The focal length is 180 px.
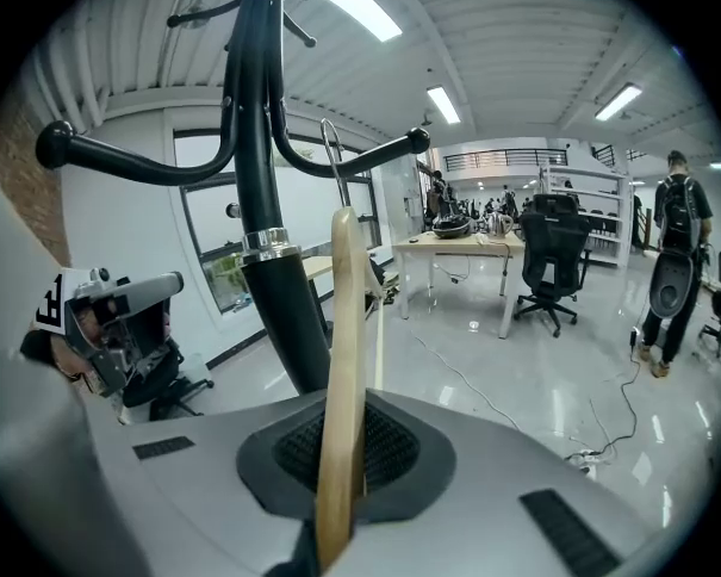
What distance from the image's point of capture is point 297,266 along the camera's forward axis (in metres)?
0.135

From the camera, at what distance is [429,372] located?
1.107 m

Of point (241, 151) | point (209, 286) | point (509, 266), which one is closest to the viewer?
point (241, 151)

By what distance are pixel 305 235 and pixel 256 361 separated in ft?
5.907

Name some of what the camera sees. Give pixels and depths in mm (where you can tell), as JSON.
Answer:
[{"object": "pole", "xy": [260, 167], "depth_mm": 107}, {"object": "wooden clothes hanger", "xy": [343, 382]}]

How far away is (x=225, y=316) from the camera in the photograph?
1679 mm

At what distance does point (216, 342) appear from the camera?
62.09 inches

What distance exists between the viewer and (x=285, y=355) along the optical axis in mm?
149

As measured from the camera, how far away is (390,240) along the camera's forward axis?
3.806m

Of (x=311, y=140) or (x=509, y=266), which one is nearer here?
(x=509, y=266)

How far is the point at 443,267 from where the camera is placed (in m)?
2.940

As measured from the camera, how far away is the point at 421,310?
186.2cm

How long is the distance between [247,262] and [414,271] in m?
3.126

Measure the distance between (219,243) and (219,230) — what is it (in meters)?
0.151

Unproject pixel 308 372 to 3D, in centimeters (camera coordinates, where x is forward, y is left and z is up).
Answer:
(15.4, 4.9, -7.8)

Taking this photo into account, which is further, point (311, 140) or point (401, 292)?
point (311, 140)

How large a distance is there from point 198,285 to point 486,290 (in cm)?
325.2

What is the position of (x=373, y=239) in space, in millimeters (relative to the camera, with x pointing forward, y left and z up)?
(3771, -282, 1060)
